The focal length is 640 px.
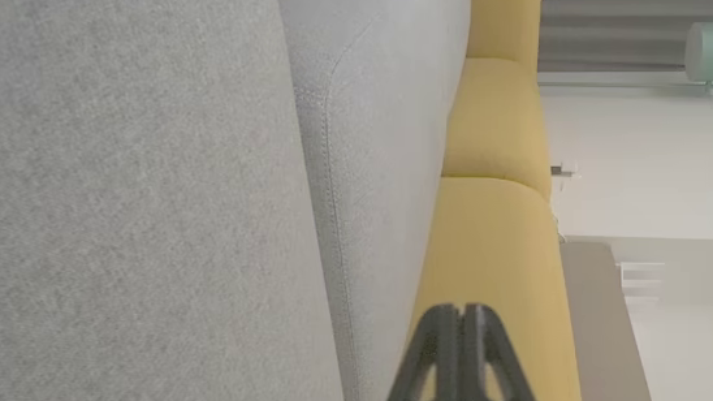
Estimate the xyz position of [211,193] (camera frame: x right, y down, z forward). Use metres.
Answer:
(-0.058, -0.002, 0.275)

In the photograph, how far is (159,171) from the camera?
23.6 cm

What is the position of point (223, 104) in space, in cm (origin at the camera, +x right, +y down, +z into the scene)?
(-5.6, -4.0, 28.9)

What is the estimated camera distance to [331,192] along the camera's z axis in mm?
671

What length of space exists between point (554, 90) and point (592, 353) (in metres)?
2.206

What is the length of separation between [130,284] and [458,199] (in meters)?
1.474

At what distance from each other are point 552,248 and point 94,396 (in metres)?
1.425

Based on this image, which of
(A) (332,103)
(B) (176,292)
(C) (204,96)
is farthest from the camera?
(A) (332,103)

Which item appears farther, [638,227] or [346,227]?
[638,227]

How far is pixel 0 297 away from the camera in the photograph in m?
0.166

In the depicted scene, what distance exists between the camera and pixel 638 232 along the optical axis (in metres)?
2.030

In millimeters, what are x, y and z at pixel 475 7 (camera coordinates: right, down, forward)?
(519, -833, 2802)

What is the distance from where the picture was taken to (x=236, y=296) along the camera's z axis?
0.293m

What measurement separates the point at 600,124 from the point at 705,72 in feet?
2.705

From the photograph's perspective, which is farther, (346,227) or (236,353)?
(346,227)

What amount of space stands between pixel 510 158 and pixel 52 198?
1.739 metres

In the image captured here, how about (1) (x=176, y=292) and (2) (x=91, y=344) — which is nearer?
(2) (x=91, y=344)

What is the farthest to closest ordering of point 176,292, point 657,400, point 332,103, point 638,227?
point 638,227, point 657,400, point 332,103, point 176,292

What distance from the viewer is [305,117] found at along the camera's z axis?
643 mm

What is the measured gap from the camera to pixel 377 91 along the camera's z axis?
0.783 m

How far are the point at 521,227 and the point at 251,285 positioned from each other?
1291 mm

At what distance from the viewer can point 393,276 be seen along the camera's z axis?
856 millimetres

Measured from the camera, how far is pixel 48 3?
187 mm
